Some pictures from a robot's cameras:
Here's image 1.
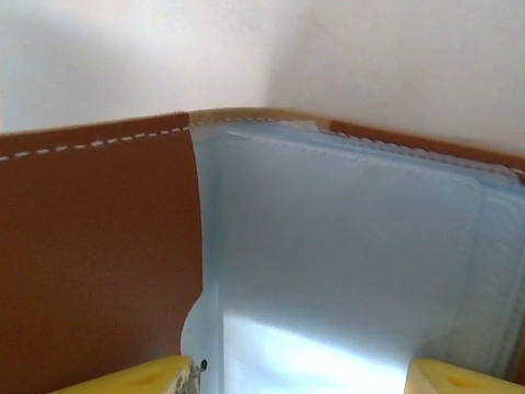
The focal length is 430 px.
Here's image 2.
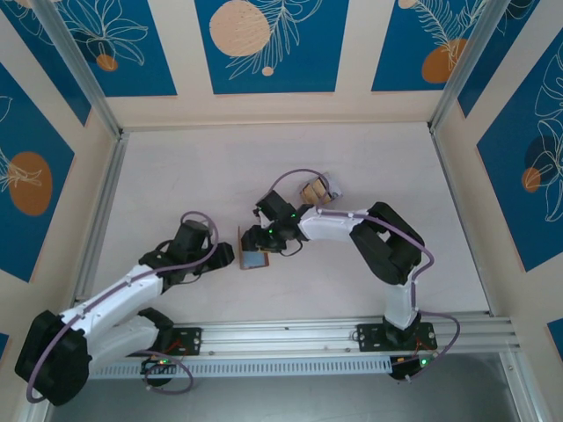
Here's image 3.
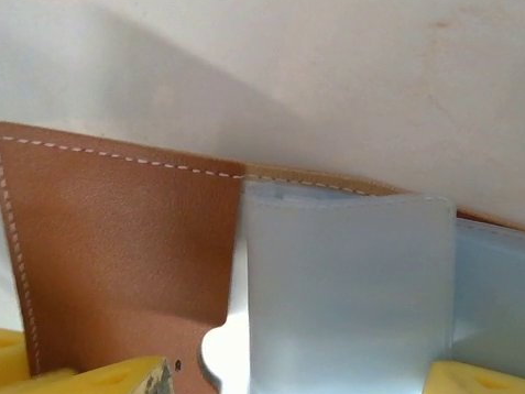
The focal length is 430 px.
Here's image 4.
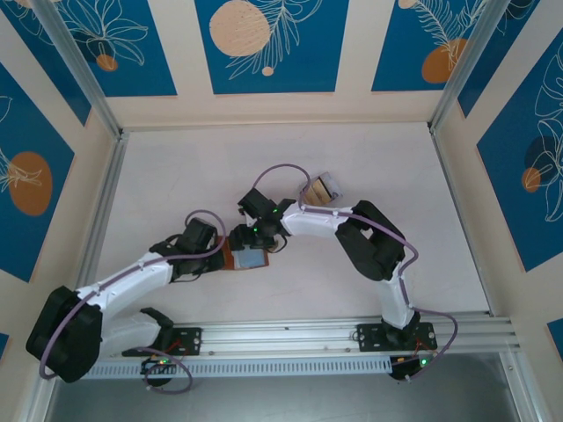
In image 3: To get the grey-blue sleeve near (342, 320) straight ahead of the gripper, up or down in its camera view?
up
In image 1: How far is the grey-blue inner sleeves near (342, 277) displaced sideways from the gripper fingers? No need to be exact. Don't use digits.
one centimetre right
